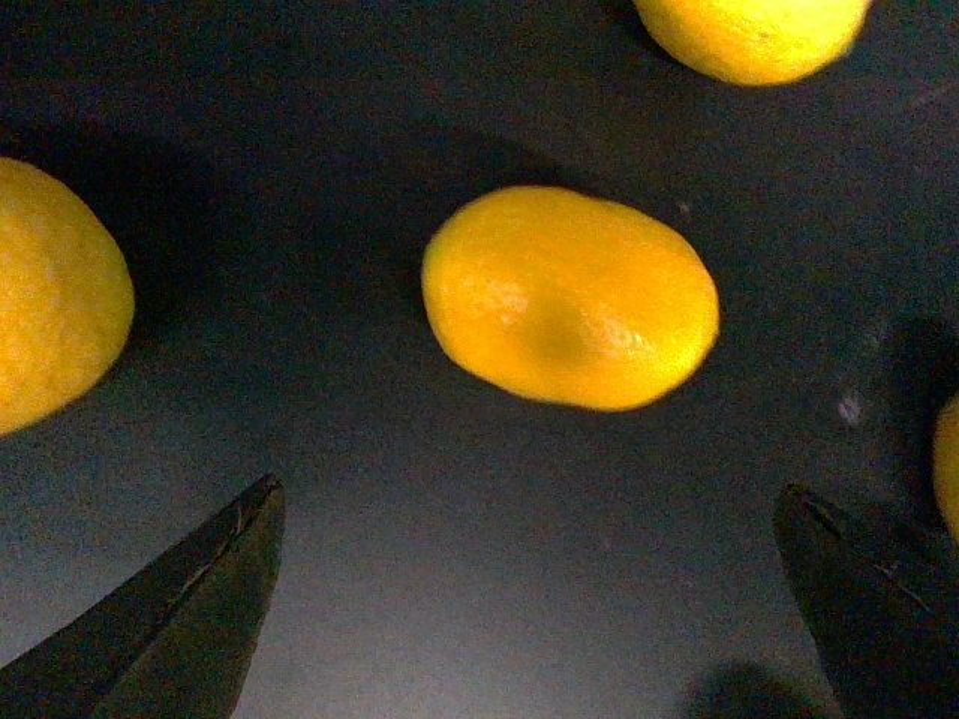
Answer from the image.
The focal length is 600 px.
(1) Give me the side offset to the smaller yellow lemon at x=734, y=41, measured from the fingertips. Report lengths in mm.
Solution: The left/right gap between the gripper fingers and the smaller yellow lemon at x=734, y=41 measures 65 mm to the right.
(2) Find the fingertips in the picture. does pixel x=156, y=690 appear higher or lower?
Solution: In the picture, pixel x=156, y=690 appears lower than the fingertips.
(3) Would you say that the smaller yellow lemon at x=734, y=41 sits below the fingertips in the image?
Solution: No.
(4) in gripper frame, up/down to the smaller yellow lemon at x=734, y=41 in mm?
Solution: Viewed through the wrist-mounted camera, the smaller yellow lemon at x=734, y=41 is displaced vertically from the gripper's boresight by 66 mm up.
